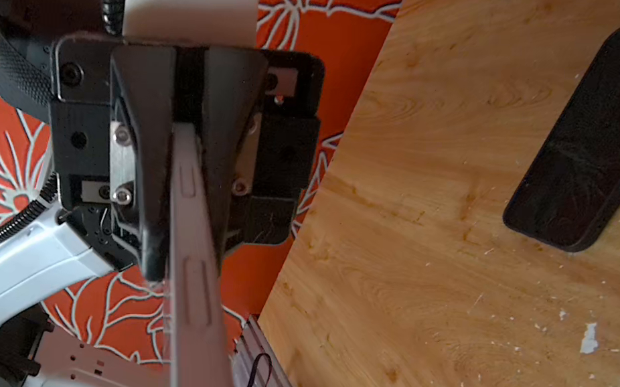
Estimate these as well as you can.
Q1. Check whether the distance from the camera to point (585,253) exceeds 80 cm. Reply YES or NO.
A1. NO

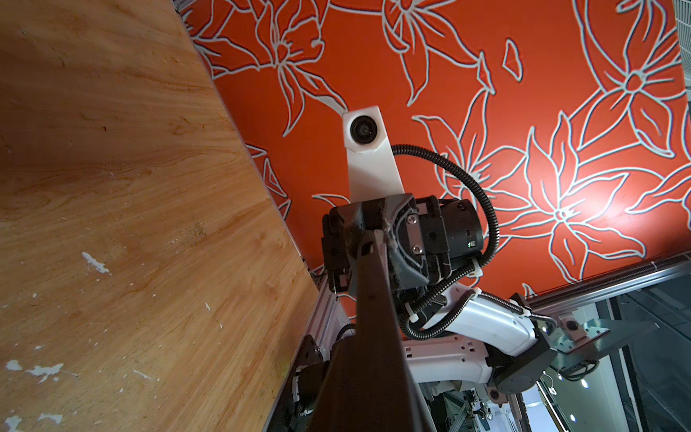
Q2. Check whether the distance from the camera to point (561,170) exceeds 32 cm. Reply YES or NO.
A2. YES

